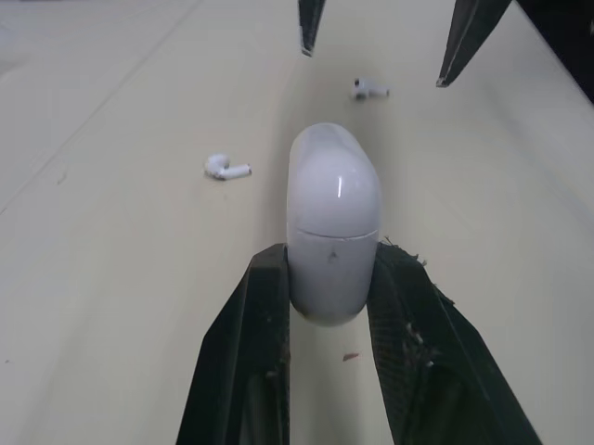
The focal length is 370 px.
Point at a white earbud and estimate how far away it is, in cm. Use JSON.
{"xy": [366, 88], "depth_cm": 28.4}
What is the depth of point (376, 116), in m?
0.263
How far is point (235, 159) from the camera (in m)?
0.246
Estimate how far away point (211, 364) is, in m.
0.062
